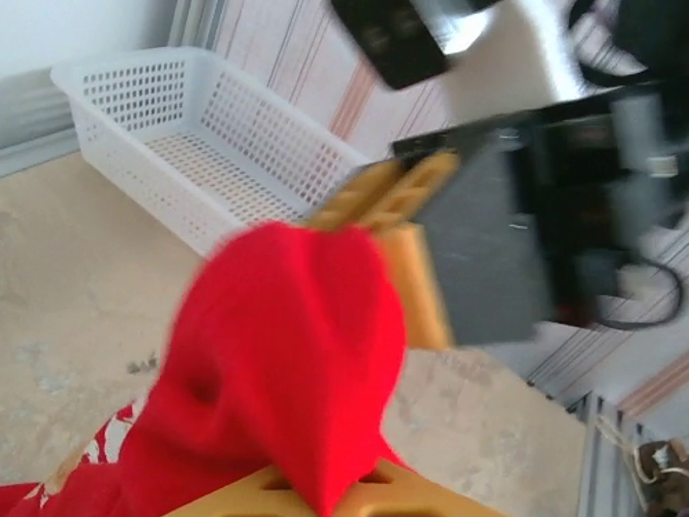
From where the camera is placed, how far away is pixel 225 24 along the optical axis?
28.80 inches

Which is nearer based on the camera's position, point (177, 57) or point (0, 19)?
point (0, 19)

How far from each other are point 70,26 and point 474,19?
0.656m

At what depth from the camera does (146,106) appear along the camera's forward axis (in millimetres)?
700

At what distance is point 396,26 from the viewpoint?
0.583ft

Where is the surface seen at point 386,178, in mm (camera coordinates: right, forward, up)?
(14, 183, 27)

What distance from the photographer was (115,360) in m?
0.463

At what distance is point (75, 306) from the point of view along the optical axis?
0.484 metres

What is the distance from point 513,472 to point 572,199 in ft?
1.611

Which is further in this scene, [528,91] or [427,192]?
[528,91]

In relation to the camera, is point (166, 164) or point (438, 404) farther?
point (438, 404)

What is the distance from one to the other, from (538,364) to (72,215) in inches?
24.41

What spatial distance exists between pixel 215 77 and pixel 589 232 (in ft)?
2.265

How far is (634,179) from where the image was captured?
5.94 inches

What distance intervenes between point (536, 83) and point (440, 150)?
0.038 meters

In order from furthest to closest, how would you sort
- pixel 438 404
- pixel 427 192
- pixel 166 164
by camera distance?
pixel 438 404 > pixel 166 164 > pixel 427 192

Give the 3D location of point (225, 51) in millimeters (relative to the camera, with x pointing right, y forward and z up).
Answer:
(-166, 749, 287)

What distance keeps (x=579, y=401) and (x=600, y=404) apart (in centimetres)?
2.6

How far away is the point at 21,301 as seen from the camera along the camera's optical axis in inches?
18.30

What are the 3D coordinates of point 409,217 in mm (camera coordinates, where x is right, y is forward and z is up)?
(17, 140, 11)

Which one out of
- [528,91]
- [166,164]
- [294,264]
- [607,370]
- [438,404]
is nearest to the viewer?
[294,264]

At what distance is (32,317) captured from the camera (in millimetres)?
457

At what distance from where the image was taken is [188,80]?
745 mm
